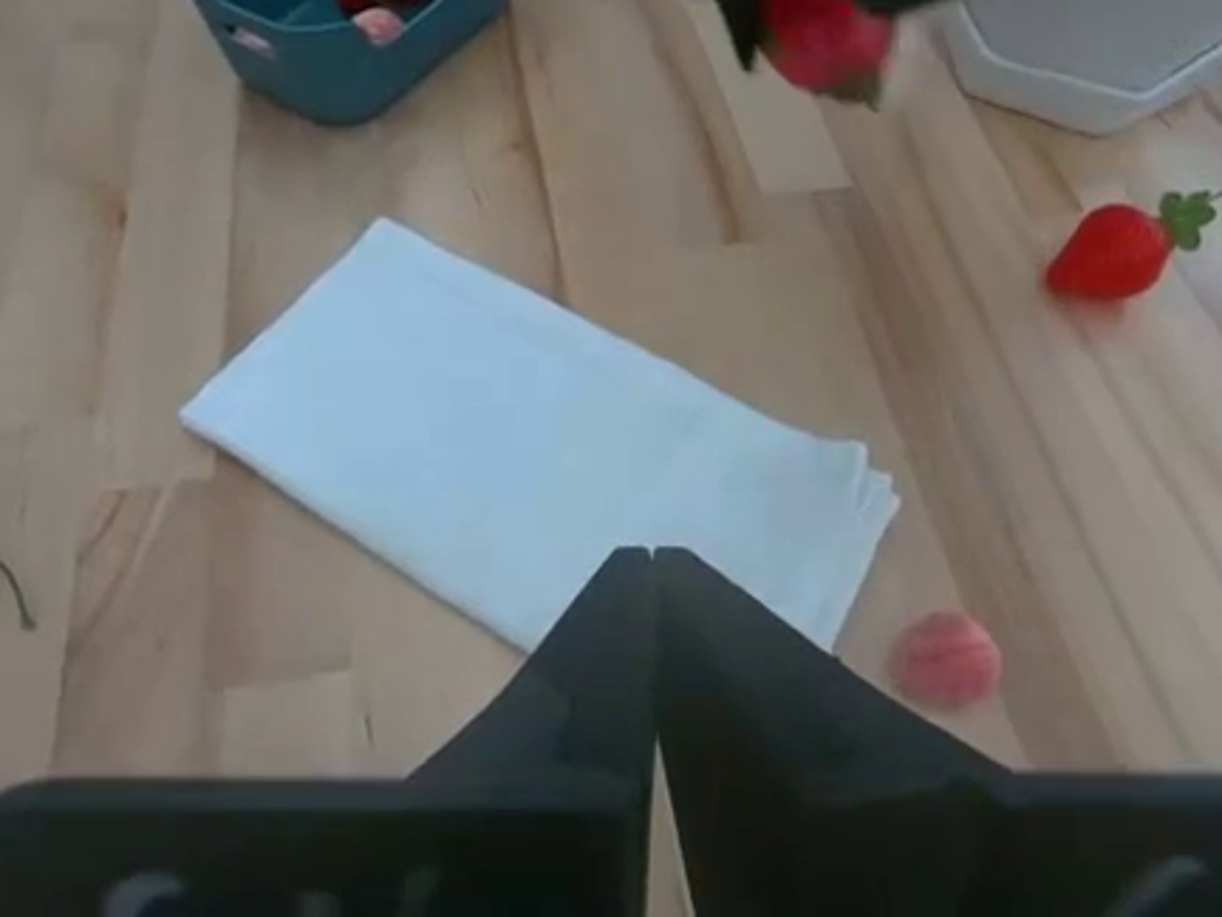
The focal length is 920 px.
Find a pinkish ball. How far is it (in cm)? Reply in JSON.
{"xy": [949, 658], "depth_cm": 27.5}
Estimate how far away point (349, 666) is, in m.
0.29
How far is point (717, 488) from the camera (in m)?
0.32
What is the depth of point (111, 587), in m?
0.31
